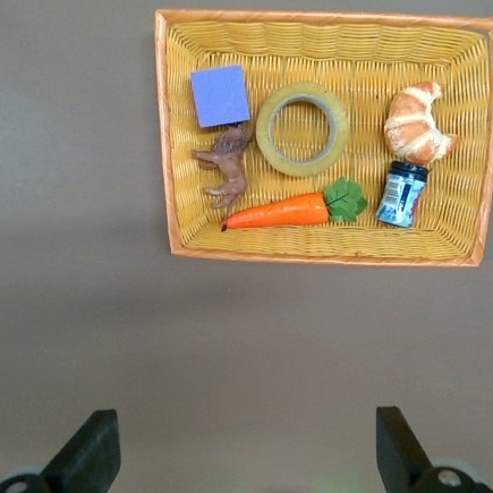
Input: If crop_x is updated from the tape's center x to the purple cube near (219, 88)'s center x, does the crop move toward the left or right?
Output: left
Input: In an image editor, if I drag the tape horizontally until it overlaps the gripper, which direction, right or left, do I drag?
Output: left
